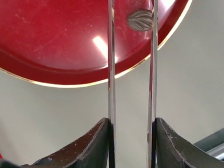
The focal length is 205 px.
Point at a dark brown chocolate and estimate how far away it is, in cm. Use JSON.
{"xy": [140, 19], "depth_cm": 22.9}
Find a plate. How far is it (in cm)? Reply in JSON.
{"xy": [33, 29], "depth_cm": 24.3}
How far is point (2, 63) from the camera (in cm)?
24.3
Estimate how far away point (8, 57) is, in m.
0.250
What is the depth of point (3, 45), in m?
0.249
